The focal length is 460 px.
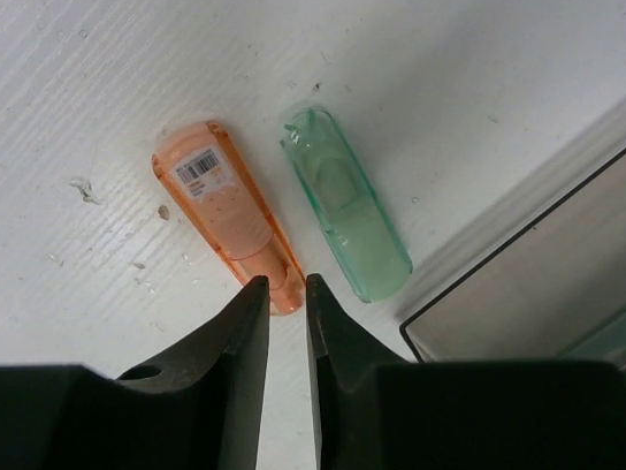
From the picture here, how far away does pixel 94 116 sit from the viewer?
0.143m

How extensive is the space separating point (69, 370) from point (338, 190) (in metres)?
0.146

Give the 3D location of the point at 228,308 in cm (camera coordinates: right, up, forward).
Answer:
(-2.1, -1.8, 11.4)

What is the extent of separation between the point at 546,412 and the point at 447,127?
0.156 metres

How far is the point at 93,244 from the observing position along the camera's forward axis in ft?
0.537

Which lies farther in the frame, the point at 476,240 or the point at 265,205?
the point at 476,240

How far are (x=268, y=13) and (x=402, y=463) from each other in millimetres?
141

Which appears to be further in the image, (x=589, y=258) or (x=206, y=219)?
(x=589, y=258)

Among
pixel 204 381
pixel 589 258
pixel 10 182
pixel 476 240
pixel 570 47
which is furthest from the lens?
pixel 589 258

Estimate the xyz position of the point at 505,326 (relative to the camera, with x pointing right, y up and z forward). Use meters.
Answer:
(0.100, -0.047, 0.238)

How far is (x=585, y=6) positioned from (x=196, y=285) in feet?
0.588

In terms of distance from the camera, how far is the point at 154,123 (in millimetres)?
149

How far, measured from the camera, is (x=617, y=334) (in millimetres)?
248

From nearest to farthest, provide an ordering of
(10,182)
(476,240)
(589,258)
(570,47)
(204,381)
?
(204,381) < (10,182) < (570,47) < (476,240) < (589,258)

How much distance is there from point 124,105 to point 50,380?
12.9 centimetres

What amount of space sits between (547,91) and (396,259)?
0.089 meters

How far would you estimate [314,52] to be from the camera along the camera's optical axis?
15.0 cm

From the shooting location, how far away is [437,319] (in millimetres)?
224

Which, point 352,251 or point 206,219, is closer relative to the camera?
point 206,219

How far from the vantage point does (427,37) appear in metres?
0.156

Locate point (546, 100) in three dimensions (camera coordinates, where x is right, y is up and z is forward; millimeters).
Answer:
(92, 53, 179)

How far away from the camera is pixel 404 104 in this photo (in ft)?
0.544

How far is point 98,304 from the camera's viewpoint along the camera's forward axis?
0.176 metres
